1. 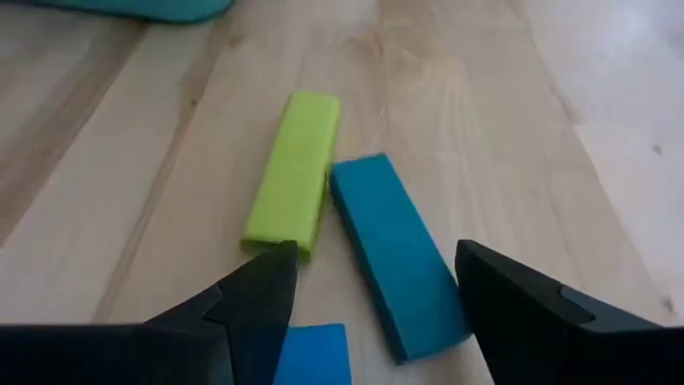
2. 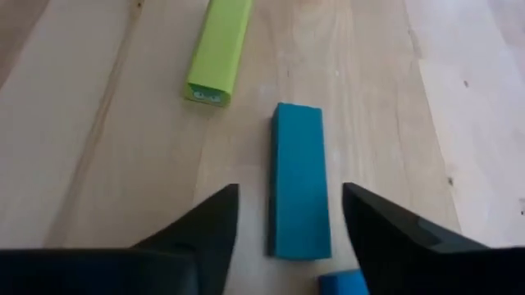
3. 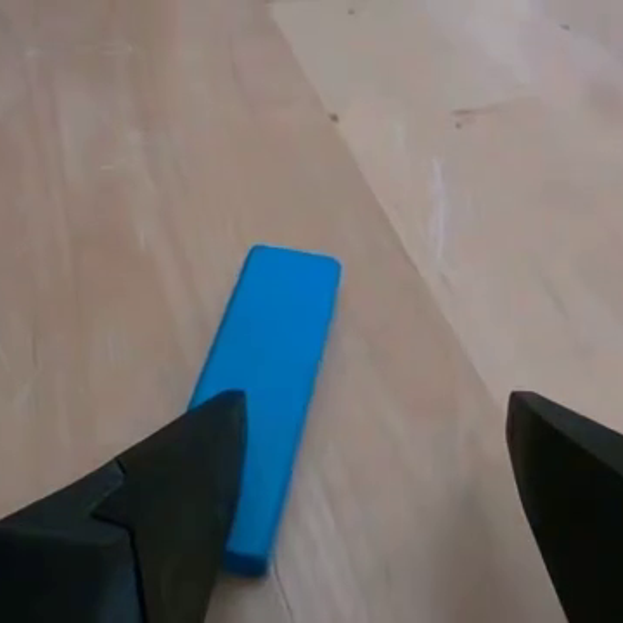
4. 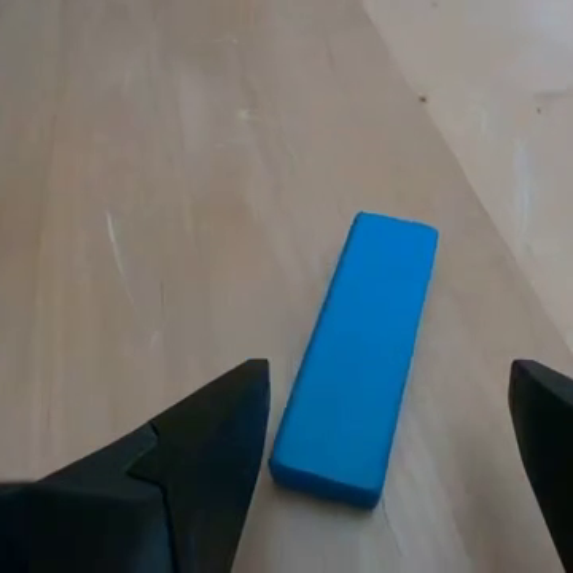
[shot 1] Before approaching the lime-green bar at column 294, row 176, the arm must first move one inch to the left and one inch up.
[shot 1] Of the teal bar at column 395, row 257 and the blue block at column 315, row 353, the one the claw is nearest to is the teal bar.
